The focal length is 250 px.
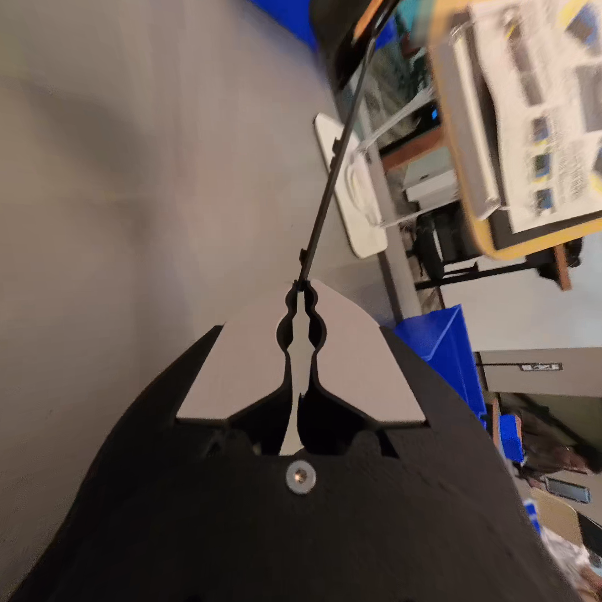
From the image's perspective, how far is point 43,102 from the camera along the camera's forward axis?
0.136 metres

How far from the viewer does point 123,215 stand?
0.156 meters

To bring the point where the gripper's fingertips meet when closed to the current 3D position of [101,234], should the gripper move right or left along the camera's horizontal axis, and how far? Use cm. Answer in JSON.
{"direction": "left", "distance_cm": 11.5}

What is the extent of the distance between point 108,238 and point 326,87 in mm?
457

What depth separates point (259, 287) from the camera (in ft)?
0.760

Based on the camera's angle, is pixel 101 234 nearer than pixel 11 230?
No

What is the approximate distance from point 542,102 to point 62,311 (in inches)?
20.41

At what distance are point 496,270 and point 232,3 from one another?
6.460ft

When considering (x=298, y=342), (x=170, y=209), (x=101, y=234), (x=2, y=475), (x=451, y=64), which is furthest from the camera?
(x=451, y=64)

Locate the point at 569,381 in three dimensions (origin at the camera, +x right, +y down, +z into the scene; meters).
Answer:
(5.133, 1.539, 4.833)

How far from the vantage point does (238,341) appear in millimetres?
87

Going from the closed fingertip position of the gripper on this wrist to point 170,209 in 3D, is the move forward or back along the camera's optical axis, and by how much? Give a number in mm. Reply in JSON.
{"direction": "forward", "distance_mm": 36}

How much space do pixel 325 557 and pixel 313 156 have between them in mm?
395

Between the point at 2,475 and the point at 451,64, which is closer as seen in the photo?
the point at 2,475

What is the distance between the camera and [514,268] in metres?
1.600

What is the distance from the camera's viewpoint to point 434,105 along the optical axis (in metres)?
4.273

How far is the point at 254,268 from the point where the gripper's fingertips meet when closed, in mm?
99

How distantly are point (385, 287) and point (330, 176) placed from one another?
1.181 feet

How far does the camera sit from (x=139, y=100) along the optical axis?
17.7 cm

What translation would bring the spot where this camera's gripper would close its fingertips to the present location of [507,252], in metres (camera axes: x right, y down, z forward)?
(0.270, -0.054, 0.185)

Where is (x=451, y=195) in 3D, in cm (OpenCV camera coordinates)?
(215.2, -151.4, 362.3)

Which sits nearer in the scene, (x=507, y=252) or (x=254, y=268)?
(x=254, y=268)

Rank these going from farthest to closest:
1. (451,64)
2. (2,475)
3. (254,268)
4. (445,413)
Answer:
(451,64)
(254,268)
(2,475)
(445,413)

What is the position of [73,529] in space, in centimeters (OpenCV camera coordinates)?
(-4.1, 4.1, 4.5)

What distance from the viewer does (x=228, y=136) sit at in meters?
0.236

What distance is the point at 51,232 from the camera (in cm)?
12.9

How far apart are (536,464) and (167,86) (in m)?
3.475
